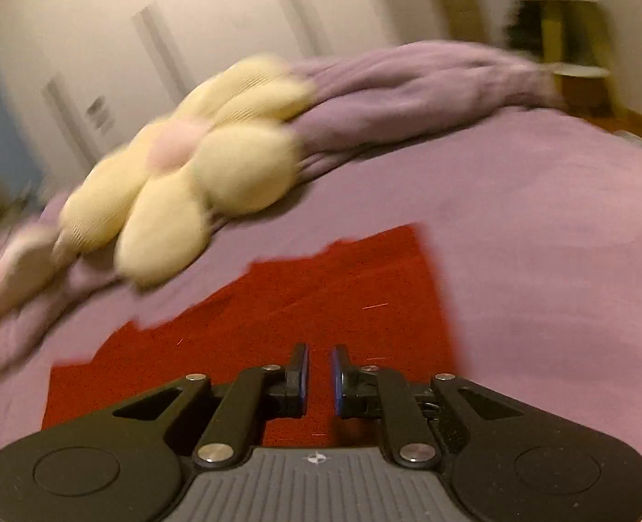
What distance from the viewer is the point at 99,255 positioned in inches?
20.93

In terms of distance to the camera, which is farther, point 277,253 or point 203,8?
point 203,8

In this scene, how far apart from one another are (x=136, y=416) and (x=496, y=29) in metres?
3.154

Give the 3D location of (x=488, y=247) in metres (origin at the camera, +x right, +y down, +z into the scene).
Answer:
(0.143, -0.012, 0.270)

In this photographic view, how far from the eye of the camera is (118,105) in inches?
66.78

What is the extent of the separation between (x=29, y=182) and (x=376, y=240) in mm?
2529

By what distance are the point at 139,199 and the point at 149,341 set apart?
0.294m

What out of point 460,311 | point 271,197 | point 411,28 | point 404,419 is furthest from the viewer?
point 411,28

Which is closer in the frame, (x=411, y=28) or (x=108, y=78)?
(x=108, y=78)

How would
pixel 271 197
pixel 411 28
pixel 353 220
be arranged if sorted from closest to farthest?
pixel 353 220
pixel 271 197
pixel 411 28

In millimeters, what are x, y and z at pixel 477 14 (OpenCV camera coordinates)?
(1370, -2176, 2189)

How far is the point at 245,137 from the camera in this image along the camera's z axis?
473 millimetres

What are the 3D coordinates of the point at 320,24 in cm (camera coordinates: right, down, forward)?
(0.3, -134.1, 160.2)

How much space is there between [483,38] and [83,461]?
339.0 centimetres

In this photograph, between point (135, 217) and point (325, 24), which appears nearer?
point (135, 217)

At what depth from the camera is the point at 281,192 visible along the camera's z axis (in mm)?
492

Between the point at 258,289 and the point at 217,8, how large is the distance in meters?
1.925

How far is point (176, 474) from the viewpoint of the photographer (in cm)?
4.6

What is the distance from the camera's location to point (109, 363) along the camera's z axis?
1.048 ft

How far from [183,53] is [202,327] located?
1.926 metres

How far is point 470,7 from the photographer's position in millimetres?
2212

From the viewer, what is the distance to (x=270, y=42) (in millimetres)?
1641

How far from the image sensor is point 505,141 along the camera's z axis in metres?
0.401
